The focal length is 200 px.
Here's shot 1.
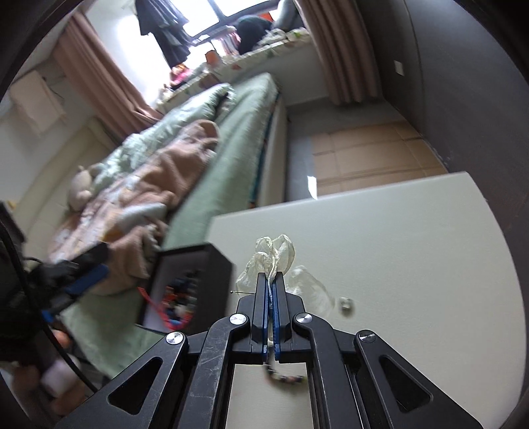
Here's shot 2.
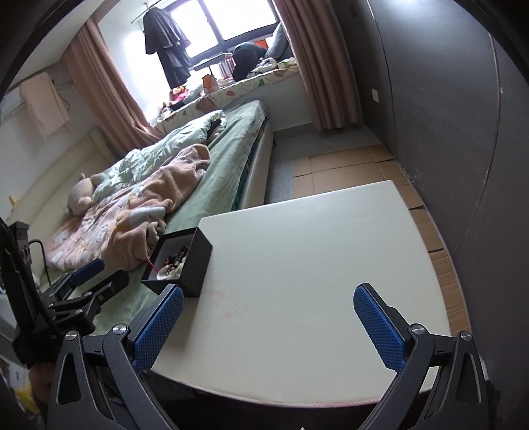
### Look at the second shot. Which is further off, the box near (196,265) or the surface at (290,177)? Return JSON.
{"answer": "surface at (290,177)"}

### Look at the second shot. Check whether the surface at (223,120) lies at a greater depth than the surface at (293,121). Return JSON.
{"answer": false}

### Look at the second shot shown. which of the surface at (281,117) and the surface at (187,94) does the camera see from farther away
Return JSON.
{"answer": "surface at (187,94)"}

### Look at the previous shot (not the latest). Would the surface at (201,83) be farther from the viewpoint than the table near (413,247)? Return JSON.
{"answer": true}

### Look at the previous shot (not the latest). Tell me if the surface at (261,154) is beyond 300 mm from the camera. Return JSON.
{"answer": true}

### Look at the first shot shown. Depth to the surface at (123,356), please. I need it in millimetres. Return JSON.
{"answer_mm": 243}

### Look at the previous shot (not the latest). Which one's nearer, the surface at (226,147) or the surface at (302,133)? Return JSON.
{"answer": "surface at (226,147)"}

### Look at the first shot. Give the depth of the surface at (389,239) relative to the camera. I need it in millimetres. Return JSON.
{"answer_mm": 204}

